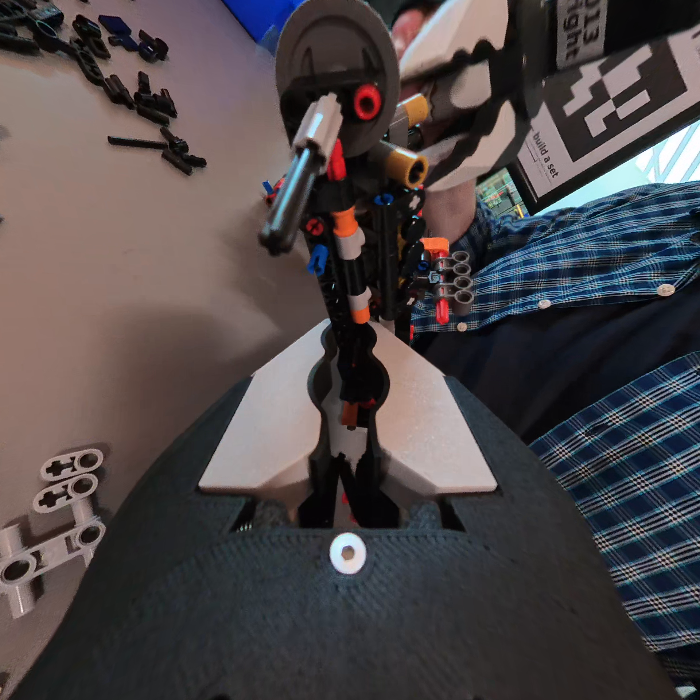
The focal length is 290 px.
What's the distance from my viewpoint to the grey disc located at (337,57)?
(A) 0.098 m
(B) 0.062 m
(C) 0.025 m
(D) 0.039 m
(B) 0.062 m

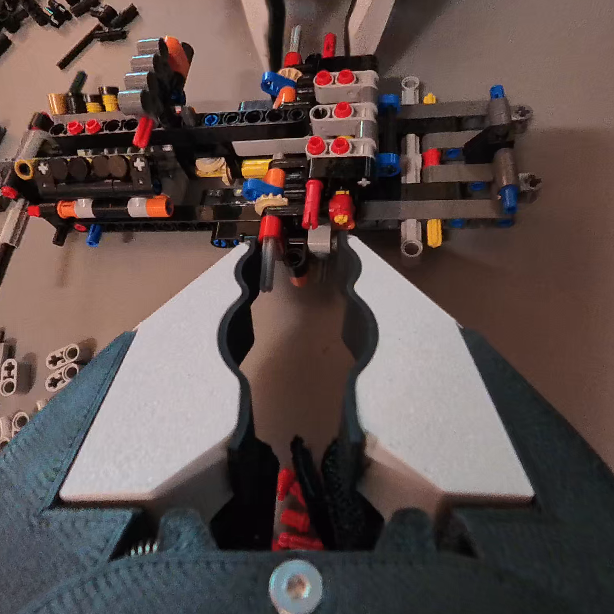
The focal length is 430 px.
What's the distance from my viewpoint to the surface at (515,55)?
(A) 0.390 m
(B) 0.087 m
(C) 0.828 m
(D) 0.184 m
(D) 0.184 m

